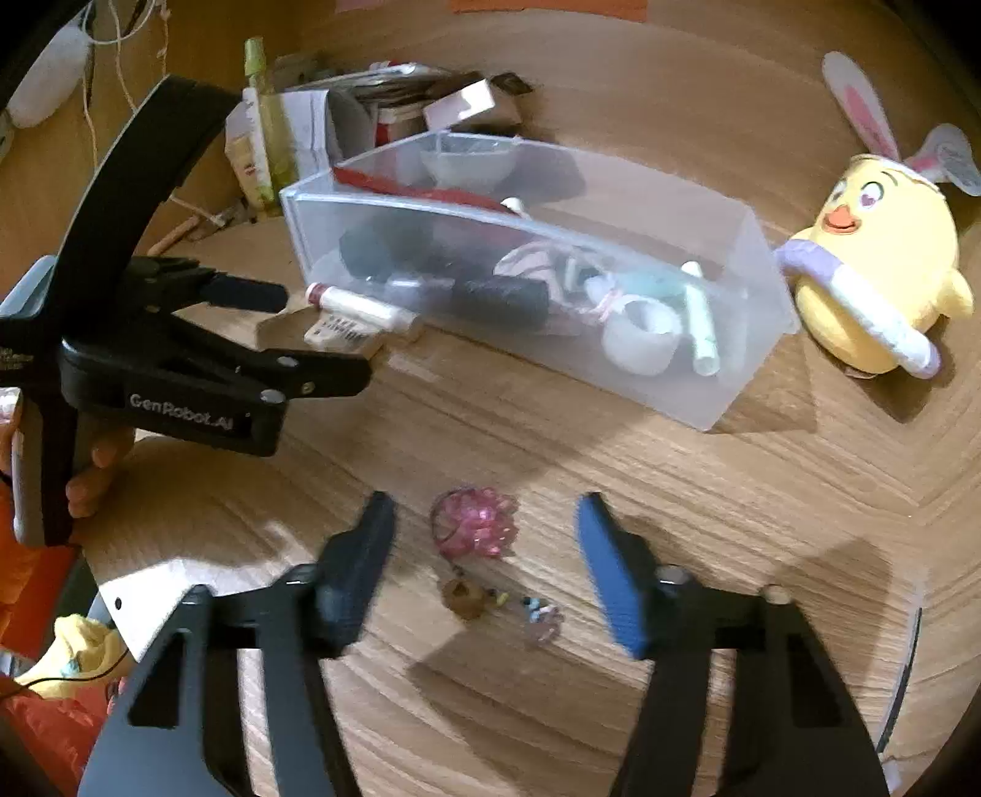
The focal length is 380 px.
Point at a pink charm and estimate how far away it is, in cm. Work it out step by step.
Location: (471, 518)
Edge pixels: (432, 525), (513, 521)
Size in pixels = √((513 − 432)² + (525 − 521)²) = 81 px
Physical size ≈ 3.0 cm
Distance from the camera = focal length × physical size ÷ size in pixels = 380 × 3.0 ÷ 81 = 14.1 cm
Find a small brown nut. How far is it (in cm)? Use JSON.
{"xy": [465, 599], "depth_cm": 10.9}
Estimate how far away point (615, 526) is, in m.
0.091
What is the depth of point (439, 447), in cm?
15.7
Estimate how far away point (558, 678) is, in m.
0.099
